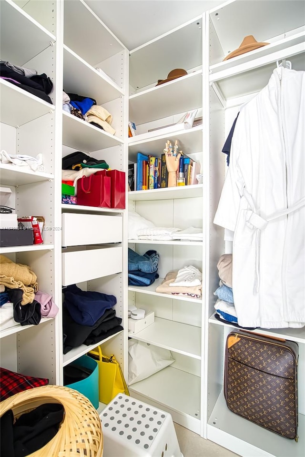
**In this picture, how far from the camera is the brown straw hat at <246, 46>? Roughly is fine.**
5 ft

**Let me know whether the yellow tote bag at <109, 376> is farther from the camera than 9 ft. (yes/no)**
no

**I want to know how far the louis vuitton suitcase at <262, 381> is from the camera. Roughly is fine.**
5 ft

**What depth does the camera see the surface at <229, 193> at? Roughly is fine.**
5 ft

**What distance is the surface at <4, 5> from the camera at? Roughly is fine.**
4 ft

**Compute the depth of the surface at <145, 9> in camera coordinates. Roughly is fine.**
5 ft

**What's the z-distance of the surface at <171, 164> from the camera? Roughly is fine.**
6 ft

